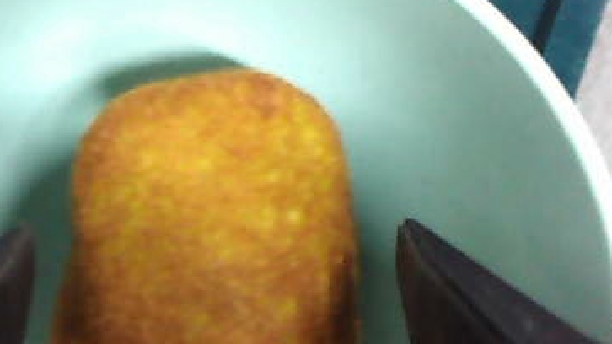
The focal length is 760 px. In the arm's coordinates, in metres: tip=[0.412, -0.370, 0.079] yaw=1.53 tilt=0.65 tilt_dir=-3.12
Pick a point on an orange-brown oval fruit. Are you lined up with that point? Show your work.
Orange-brown oval fruit: at (211, 265)
Going straight down, the gripper lands at: (225, 245)
Error right in the picture ≈ -0.002 m
Error up in the picture ≈ -0.003 m
Picture right, in the arm's axes = (cos(yaw), sin(yaw)) = (cos(1.53), sin(1.53)) = (0.041, 0.999)
Picture up, in the arm's axes = (-sin(yaw), cos(yaw)) = (-0.999, 0.041)
Move = error right × picture right + error up × picture up = -0.002 × (0.041, 0.999) + (-0.003) × (-0.999, 0.041) = (0.003, -0.002) m
Target = tip + move = (0.412, -0.370) + (0.003, -0.002) = (0.415, -0.372) m
Distance to move = √(0.003² + (-0.002)²) = 0.004 m
Lined up (within 0.02 m)? 0.004 < 0.02, so yes
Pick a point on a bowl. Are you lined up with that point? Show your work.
Bowl: at (477, 129)
Going straight down, the gripper lands at: (225, 245)
Error right in the picture ≈ 0.042 m
Error up in the picture ≈ 0.019 m
Picture right, in the arm's axes = (cos(yaw), sin(yaw)) = (cos(1.53), sin(1.53)) = (0.041, 0.999)
Picture up, in the arm's axes = (-sin(yaw), cos(yaw)) = (-0.999, 0.041)
Move = error right × picture right + error up × picture up = 0.042 × (0.041, 0.999) + 0.019 × (-0.999, 0.041) = (-0.017, 0.043) m
Target = tip + move = (0.412, -0.370) + (-0.017, 0.043) = (0.395, -0.327) m
Distance to move = √((-0.017)² + 0.043²) = 0.046 m
Lined up (within 0.02 m)? 0.046 ≥ 0.02, so no
